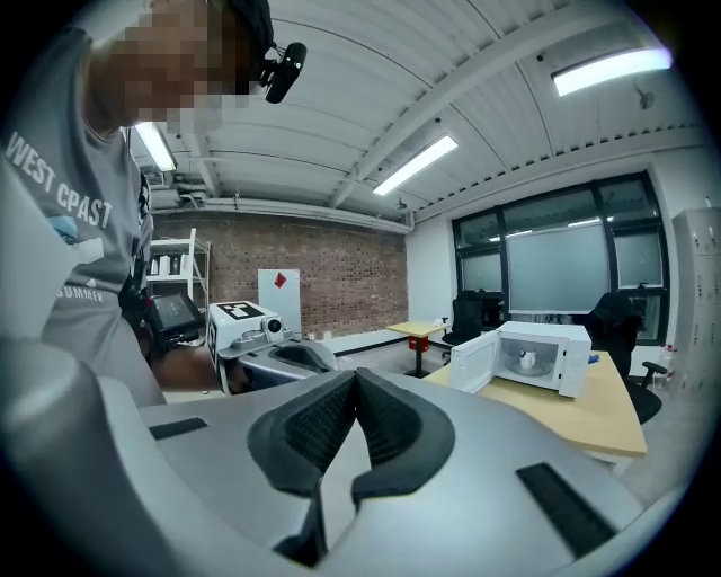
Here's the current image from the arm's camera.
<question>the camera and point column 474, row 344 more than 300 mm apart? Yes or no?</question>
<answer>Yes.</answer>
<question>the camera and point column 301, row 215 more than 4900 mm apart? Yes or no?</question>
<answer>No.</answer>
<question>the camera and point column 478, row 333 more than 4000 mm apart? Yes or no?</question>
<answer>No.</answer>
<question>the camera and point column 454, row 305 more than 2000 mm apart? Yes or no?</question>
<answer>Yes.</answer>
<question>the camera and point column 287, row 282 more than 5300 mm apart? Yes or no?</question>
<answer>No.</answer>
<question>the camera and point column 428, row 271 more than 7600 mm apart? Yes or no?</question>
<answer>No.</answer>
